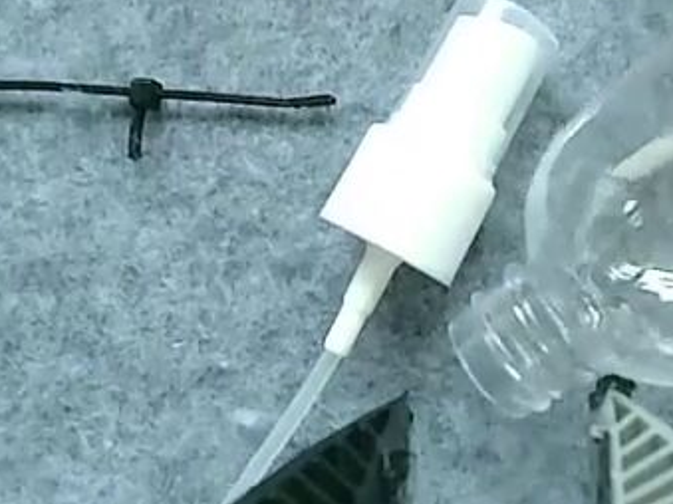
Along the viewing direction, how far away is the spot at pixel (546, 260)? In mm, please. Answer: It's 139 mm away.
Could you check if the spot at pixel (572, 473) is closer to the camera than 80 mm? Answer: no
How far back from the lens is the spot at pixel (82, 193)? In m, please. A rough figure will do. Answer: 0.17 m.
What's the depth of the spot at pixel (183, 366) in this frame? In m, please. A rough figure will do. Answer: The spot at pixel (183, 366) sits about 0.16 m away.
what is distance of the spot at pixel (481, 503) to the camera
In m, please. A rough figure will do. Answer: Depth: 0.14 m.
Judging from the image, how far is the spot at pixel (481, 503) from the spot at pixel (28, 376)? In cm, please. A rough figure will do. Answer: Roughly 9 cm in a straight line.
